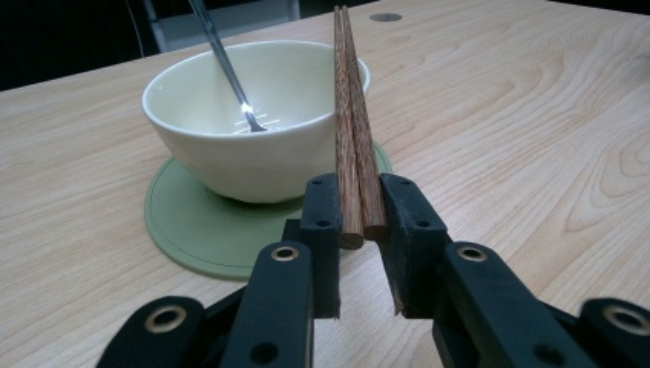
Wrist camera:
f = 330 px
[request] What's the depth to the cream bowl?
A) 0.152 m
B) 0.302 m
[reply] A
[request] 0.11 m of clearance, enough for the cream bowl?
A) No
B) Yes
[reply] B
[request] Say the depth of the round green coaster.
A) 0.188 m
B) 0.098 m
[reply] A
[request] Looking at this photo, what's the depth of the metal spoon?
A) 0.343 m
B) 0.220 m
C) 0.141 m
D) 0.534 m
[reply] B
